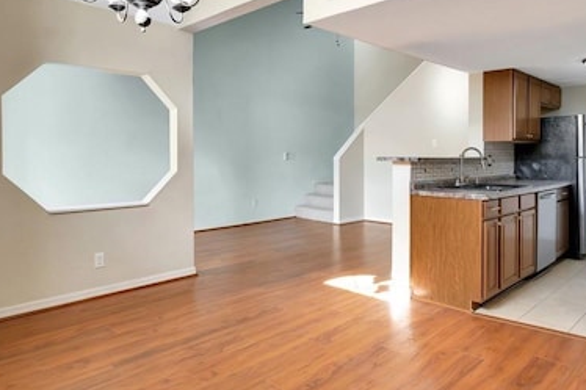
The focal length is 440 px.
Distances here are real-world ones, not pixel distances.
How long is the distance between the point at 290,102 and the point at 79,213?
4.77 meters

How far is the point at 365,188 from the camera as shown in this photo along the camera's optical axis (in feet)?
25.4

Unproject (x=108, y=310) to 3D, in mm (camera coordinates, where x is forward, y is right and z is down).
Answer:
(3487, -1395, 867)

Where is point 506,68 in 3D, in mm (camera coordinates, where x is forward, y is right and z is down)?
(4381, 2222, -1324)

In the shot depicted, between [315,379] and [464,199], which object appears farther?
[464,199]

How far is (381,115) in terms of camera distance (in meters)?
7.46

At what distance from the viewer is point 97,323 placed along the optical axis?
10.7 ft

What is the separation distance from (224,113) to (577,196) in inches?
191

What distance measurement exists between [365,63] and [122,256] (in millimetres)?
6169

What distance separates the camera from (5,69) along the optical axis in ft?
10.3

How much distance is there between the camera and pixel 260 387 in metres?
2.35

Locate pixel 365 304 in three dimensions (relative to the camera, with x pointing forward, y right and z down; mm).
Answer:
(3543, 584, 855)

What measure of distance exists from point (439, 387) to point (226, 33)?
19.1 feet

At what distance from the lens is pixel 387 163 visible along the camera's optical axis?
7.46m

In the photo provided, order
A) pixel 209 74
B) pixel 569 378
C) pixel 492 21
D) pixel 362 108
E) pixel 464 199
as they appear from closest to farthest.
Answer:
1. pixel 569 378
2. pixel 492 21
3. pixel 464 199
4. pixel 209 74
5. pixel 362 108

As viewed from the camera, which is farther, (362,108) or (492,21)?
(362,108)

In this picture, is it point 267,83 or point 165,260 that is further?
point 267,83

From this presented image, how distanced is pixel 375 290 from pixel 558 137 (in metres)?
2.99

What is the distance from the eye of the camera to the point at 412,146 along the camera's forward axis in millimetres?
7061

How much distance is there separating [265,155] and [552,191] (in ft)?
14.4

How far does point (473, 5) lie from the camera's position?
8.35ft

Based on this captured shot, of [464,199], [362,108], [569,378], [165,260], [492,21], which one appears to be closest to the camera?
[569,378]

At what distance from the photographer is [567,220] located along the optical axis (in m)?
4.84
